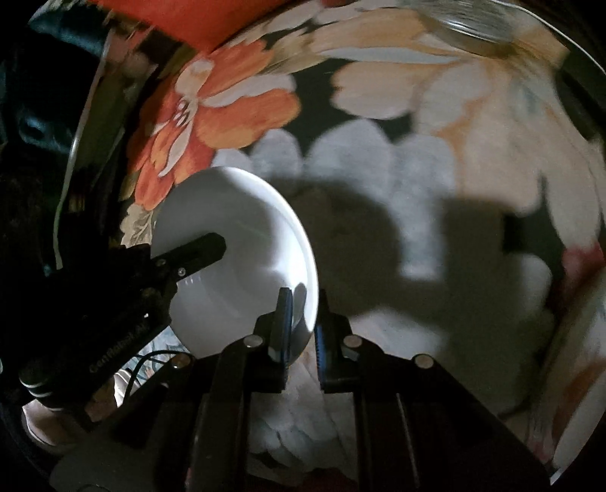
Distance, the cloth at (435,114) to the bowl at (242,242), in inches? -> 7.8
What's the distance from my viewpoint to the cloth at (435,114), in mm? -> 162
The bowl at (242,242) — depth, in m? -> 0.150
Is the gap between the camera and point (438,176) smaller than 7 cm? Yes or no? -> no
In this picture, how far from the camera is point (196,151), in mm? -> 272
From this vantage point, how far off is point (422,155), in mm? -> 168
